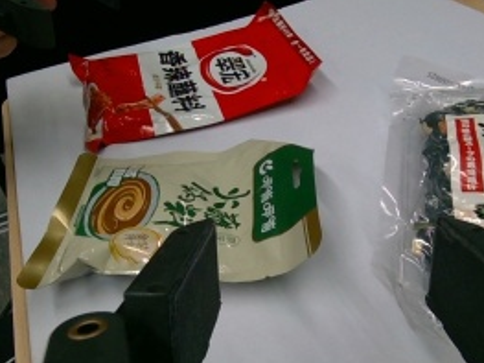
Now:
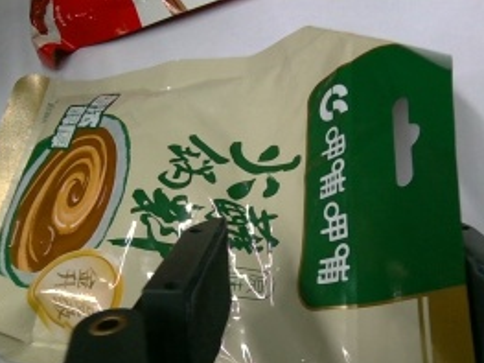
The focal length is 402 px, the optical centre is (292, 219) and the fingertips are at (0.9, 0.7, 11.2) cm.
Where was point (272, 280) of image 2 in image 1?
[238, 238]
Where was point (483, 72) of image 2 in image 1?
[330, 163]
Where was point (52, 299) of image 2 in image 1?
[123, 244]
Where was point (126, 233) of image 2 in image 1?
[162, 218]
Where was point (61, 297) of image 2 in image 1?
[128, 244]
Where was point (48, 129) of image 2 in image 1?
[102, 179]
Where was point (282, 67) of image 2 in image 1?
[238, 156]
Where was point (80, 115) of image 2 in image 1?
[123, 172]
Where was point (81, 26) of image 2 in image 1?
[116, 132]
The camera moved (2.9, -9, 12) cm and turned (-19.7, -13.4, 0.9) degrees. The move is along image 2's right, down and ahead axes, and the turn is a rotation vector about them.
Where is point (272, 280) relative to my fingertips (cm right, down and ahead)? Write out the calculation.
In image 1: (238, 238)
Lens distortion: small
With the camera's turn undone = (238, 238) rotated by (19.7, 13.4, -0.9) degrees = (332, 96)
Shift in y = 96 - 280 = -184 px
Pixels from centre = 96 - 219 = -123 px
Depth = (focal length * move down - pixels from centre * move ahead) / shift = (402 * (-9) - (-123) * 12) / (-184) = (-3618 - (-1476)) / (-184) = -2142 / (-184) = 11.6 cm
Right of the camera = (x - centre x) * depth / focal length = (272 - 292) * 11.6 / 402 = -0.6 cm
Down from the camera = (y - centre y) * depth / focal length = (280 - 219) * 11.6 / 402 = 1.8 cm
Offset = (right, down, depth) - fingertips = (-0.6, 1.8, 11.6) - (0.9, 0.7, 11.2) = (-1.5, 1.1, 0.4) cm
If I closed now, would that point be between the fingertips? maybe
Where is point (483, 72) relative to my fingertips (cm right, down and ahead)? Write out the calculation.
In image 1: (330, 163)
Lens distortion: small
With the camera's turn undone = (330, 163) rotated by (19.7, 13.4, -0.9) degrees = (439, -2)
Shift in y = -2 - 72 = -74 px
Pixels from centre = -2 - 219 = -221 px
Depth = (focal length * move down - pixels from centre * move ahead) / shift = (402 * (-9) - (-221) * 12) / (-74) = (-3618 - (-2652)) / (-74) = -966 / (-74) = 13.1 cm
Right of the camera = (x - centre x) * depth / focal length = (483 - 292) * 13.1 / 402 = 6.2 cm
Down from the camera = (y - centre y) * depth / focal length = (72 - 219) * 13.1 / 402 = -4.8 cm
Offset = (right, down, depth) - fingertips = (6.2, -4.8, 13.1) - (0.9, 0.7, 11.2) = (5.3, -5.5, 1.9) cm
If I closed now, would that point be between the fingertips? no
